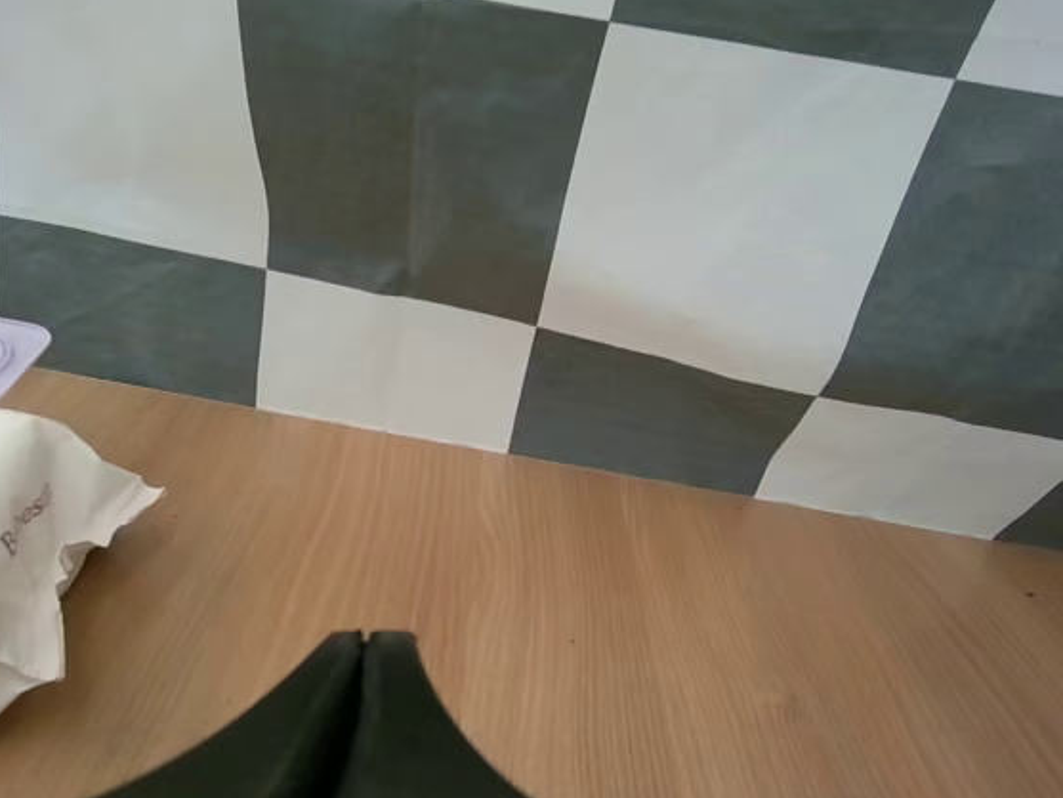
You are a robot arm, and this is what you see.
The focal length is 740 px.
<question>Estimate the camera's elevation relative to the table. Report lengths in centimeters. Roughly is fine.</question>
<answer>23 cm</answer>
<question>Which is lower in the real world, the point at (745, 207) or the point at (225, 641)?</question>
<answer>the point at (225, 641)</answer>
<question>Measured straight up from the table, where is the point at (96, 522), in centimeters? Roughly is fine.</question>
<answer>4 cm</answer>
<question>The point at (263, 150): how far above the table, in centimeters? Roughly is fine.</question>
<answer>15 cm</answer>
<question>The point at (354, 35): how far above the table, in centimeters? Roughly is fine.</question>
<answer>21 cm</answer>
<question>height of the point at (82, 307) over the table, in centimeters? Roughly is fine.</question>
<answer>4 cm</answer>
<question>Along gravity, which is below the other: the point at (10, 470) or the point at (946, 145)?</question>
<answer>the point at (10, 470)</answer>
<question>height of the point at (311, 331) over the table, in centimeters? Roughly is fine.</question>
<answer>6 cm</answer>
